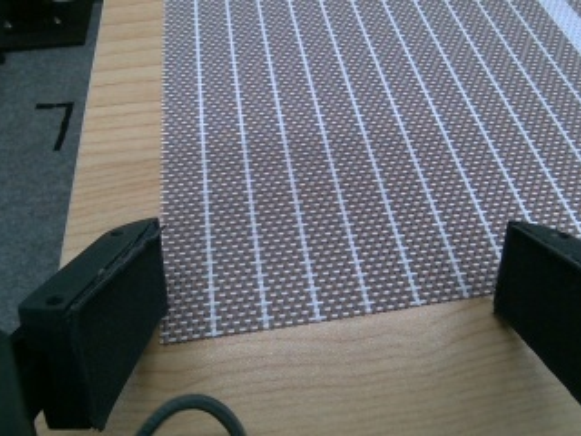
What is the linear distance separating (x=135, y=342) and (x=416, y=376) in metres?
0.06

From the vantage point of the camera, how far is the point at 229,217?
112 millimetres

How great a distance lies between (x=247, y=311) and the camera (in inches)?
3.89

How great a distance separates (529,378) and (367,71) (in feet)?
0.35

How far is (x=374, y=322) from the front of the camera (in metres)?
0.10

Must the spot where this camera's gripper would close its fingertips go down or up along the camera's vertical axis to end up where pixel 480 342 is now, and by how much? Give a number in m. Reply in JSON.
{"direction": "down", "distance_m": 0.022}

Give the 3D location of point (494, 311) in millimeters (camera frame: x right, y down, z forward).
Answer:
(51, 23, 97)

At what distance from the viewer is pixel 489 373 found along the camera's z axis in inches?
3.56

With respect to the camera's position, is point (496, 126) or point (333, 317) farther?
point (496, 126)

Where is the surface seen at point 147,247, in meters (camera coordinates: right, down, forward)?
(-0.029, 0.006, 0.080)

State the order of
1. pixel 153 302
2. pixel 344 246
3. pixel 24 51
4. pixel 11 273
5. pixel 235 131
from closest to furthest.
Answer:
pixel 153 302 < pixel 344 246 < pixel 235 131 < pixel 11 273 < pixel 24 51

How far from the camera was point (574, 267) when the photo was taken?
6.6 centimetres

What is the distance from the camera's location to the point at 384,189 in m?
0.12

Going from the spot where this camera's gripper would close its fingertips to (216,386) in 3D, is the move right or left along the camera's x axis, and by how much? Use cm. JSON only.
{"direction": "left", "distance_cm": 2.8}

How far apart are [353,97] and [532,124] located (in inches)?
2.33

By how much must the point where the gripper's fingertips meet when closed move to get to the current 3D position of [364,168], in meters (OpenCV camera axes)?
(0.011, -0.023, 0.006)

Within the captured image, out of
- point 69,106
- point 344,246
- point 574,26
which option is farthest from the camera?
point 69,106

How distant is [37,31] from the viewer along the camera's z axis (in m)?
1.11

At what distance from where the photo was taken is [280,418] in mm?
87

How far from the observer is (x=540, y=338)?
0.07 meters

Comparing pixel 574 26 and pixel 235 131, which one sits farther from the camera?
pixel 574 26

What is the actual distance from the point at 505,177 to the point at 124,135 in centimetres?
12.0

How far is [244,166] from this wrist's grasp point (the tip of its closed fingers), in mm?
35

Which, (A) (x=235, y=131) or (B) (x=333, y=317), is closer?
(B) (x=333, y=317)

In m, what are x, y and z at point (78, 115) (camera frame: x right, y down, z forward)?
(-0.547, -0.266, 1.022)

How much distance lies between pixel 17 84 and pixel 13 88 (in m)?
0.01

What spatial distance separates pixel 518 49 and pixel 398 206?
0.09 m
